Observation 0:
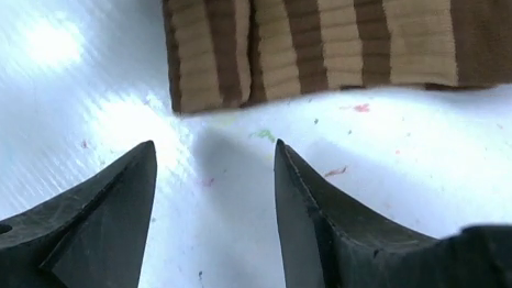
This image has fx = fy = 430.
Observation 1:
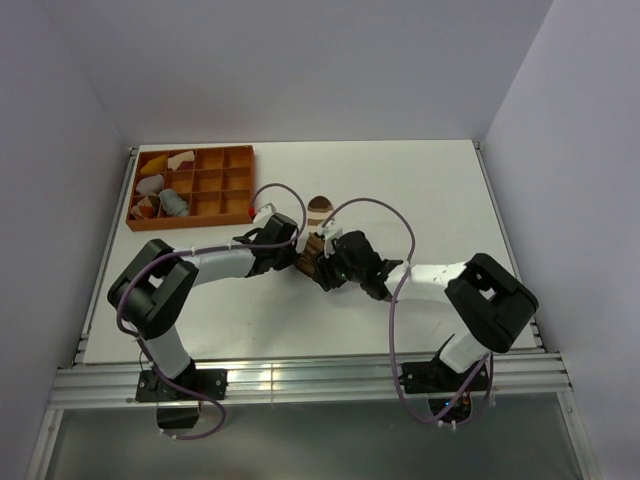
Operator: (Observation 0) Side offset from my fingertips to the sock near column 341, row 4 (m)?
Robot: 0.05 m right
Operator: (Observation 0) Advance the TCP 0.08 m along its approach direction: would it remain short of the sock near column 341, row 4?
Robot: no
